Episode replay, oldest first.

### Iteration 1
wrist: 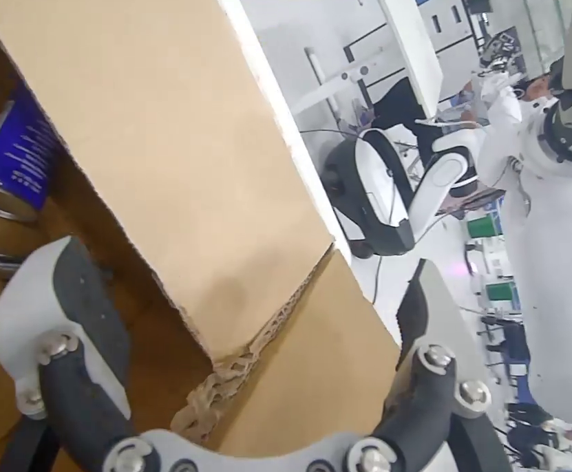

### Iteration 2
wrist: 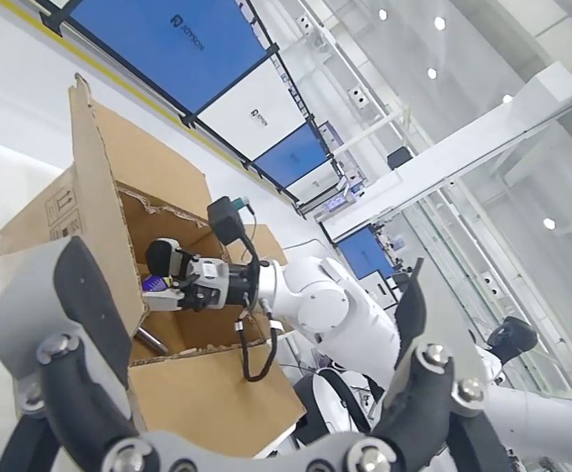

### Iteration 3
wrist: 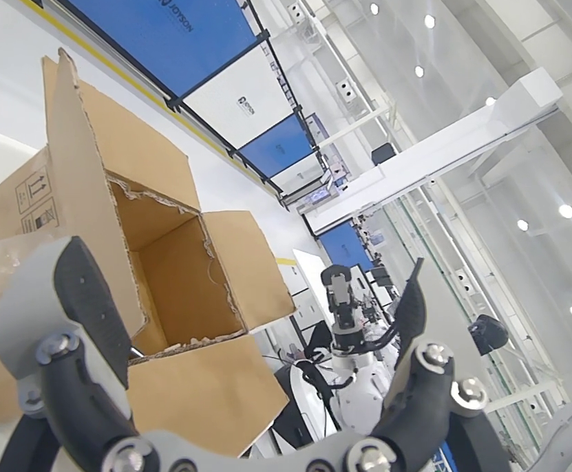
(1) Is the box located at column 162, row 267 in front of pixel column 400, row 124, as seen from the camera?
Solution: yep
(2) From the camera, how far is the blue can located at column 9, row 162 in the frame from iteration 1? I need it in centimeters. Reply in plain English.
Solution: The blue can located at column 9, row 162 in the frame from iteration 1 is at a depth of 16.9 centimeters.
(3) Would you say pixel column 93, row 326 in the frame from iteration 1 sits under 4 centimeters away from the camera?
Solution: nope
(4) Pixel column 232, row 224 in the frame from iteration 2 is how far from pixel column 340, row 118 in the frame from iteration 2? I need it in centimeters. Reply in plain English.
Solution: The real-world distance between pixel column 340, row 118 in the frame from iteration 2 and pixel column 232, row 224 in the frame from iteration 2 is approximately 683.8 centimeters.
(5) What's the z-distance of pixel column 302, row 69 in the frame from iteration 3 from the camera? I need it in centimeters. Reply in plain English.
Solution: In camera coordinates, pixel column 302, row 69 in the frame from iteration 3 has a depth of 652.4 centimeters.
